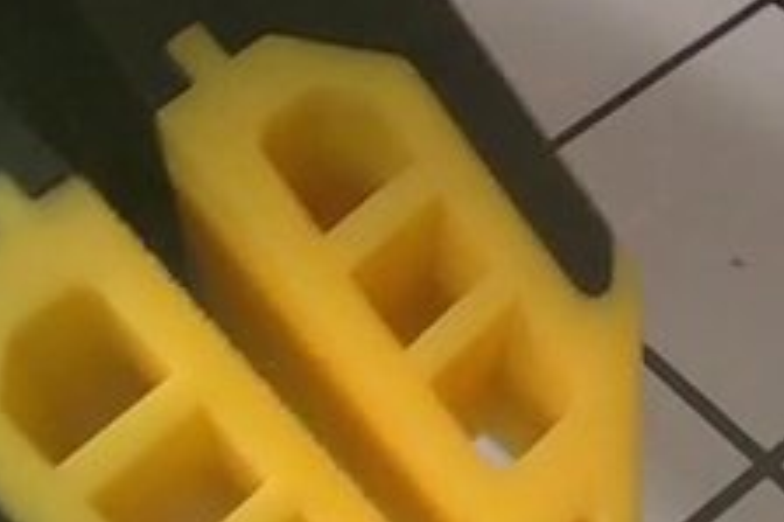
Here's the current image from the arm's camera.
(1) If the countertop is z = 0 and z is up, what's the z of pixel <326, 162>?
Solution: 16.8 centimetres
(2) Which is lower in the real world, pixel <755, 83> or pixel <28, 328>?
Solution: Pixel <755, 83>
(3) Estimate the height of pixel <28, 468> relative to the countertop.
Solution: 17.1 centimetres
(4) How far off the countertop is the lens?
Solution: 25.3 centimetres
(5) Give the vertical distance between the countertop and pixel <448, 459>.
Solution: 15.8 centimetres
